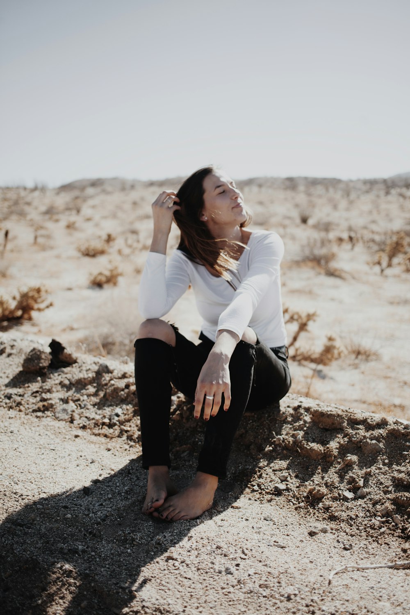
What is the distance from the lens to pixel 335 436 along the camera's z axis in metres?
2.11

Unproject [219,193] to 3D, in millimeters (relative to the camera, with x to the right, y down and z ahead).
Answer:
(78, -628, 2324)

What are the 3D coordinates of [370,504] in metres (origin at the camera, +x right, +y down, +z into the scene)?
(0.69, 0.83, 1.77)

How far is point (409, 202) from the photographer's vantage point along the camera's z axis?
23125 mm

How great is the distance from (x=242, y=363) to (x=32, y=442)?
1302mm

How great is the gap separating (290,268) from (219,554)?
776 cm

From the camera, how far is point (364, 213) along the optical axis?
20.1m

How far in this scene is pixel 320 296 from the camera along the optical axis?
7.01 meters

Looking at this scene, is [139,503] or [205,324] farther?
[205,324]

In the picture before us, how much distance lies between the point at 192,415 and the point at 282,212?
692 inches

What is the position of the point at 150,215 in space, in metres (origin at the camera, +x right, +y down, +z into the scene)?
(-2.26, -3.79, 17.45)

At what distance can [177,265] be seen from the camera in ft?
7.76

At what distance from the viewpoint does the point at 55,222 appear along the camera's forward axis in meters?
14.6

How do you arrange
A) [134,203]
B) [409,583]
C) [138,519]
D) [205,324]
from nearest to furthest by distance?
[409,583]
[138,519]
[205,324]
[134,203]

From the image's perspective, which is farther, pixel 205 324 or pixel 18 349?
pixel 18 349

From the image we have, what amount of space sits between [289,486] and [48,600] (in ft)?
3.56

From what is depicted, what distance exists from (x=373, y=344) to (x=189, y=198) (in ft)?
11.0

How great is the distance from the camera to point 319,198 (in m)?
25.8

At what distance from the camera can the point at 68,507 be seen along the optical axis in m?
1.75

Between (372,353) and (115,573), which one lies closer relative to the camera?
(115,573)

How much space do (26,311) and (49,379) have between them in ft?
8.92

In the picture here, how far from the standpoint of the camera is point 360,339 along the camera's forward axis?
4.83 meters

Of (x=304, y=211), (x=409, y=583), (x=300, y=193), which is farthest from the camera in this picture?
(x=300, y=193)
